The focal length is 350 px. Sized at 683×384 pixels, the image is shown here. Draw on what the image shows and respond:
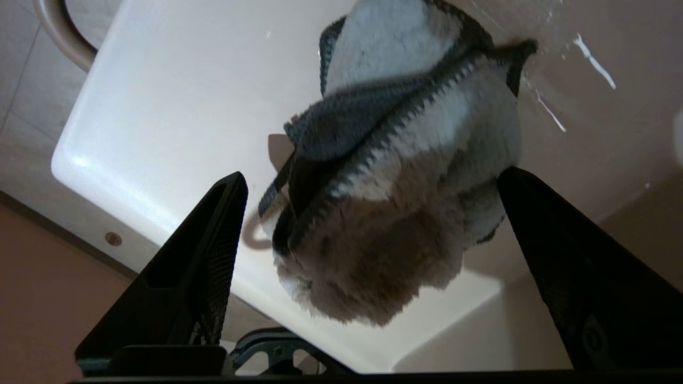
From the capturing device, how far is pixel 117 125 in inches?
6.08

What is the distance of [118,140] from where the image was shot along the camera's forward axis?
15.8cm

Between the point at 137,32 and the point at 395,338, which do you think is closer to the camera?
the point at 137,32

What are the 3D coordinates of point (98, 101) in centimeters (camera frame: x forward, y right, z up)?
(15.0, -10.6, 4.2)

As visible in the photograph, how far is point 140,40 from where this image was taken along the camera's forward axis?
140mm

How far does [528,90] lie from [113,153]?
18.8 centimetres

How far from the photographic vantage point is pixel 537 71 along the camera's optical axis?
5.79 inches

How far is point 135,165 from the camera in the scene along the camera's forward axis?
0.16 metres

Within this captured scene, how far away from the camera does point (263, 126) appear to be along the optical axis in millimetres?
154

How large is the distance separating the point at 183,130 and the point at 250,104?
3.4cm

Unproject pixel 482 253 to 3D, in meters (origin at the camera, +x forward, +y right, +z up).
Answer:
(0.182, 0.074, -0.030)

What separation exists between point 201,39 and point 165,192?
73 millimetres

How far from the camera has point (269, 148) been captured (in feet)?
0.52

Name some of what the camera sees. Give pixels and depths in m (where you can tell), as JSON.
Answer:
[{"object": "towel", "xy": [405, 159]}, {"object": "counter", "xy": [159, 106], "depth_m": 0.151}]

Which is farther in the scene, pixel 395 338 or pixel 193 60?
pixel 395 338

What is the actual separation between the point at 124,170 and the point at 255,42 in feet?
0.29

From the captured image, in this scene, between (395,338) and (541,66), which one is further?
(395,338)

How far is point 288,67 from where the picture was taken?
0.14m
